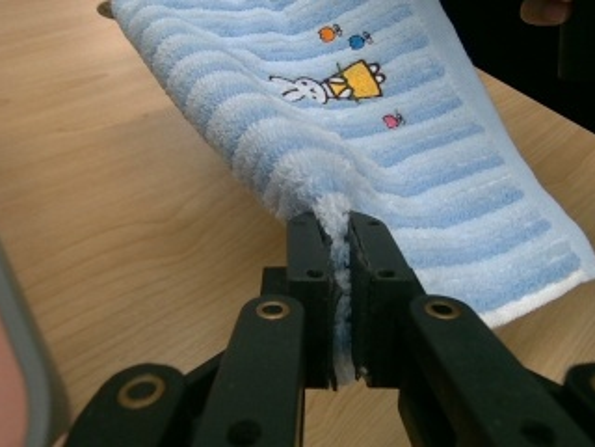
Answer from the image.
distance camera the spot at (177, 257)
Answer: 21.7 centimetres
So how far away from us is the spot at (77, 110) in this picture?
Answer: 28.4 centimetres
Report the depth value at the spot at (558, 123).
Answer: 35.9 centimetres
Looking at this photo, is the spot at (168, 51) or the spot at (235, 231) farther from where the picture was taken?
Answer: the spot at (235, 231)
